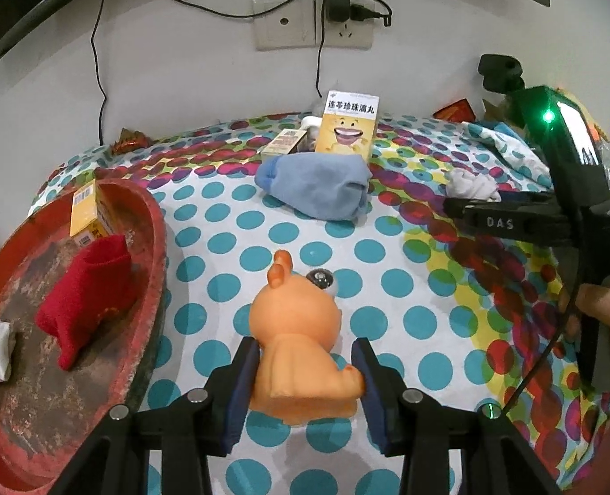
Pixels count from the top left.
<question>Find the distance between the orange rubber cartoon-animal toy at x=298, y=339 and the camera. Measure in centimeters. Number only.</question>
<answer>10.3</answer>
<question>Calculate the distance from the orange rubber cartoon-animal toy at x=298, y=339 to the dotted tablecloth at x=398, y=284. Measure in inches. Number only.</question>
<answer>4.2</answer>
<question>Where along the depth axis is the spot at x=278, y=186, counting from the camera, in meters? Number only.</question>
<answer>0.231</answer>
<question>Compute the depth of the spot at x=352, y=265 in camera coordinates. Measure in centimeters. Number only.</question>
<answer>19.6</answer>
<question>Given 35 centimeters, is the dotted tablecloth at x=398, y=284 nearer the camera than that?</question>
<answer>yes</answer>
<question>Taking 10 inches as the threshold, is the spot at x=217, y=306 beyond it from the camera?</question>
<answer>no</answer>
